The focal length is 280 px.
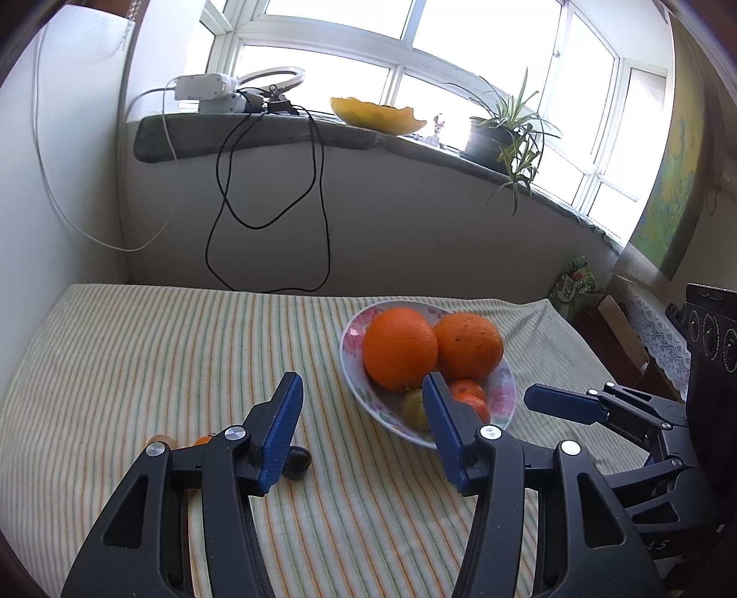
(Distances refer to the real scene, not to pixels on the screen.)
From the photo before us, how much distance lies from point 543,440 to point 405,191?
0.460 m

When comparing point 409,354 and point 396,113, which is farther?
point 396,113

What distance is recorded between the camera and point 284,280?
55.0cm

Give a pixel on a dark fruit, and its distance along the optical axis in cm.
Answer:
(298, 460), 16.5 cm

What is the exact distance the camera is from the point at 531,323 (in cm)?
40.5

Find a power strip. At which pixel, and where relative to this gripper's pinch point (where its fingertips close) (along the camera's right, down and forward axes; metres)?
(202,88), offset (-0.271, -0.406, 0.183)

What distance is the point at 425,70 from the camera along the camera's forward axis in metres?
0.902

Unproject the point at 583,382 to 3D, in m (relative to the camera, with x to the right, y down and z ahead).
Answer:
(0.335, 0.116, 0.321)

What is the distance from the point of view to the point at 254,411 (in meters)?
0.089

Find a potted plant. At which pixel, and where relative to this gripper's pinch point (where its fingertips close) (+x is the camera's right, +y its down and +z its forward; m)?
(501,133), offset (0.290, -0.394, 0.325)

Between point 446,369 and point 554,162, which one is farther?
point 554,162

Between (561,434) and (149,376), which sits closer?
(149,376)

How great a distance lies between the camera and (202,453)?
0.224ft

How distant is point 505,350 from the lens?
343 millimetres

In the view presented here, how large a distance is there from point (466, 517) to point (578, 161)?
2140 millimetres

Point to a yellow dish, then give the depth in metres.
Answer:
[377,115], 0.416 metres

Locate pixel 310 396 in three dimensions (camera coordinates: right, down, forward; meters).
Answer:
(-0.044, 0.077, 0.228)

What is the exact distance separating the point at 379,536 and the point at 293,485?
7.0 cm

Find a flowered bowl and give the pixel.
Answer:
(351, 332)

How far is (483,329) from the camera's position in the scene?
239mm

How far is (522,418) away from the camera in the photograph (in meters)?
0.252

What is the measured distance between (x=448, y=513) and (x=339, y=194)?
0.481 m

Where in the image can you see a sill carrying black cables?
[295, 132]
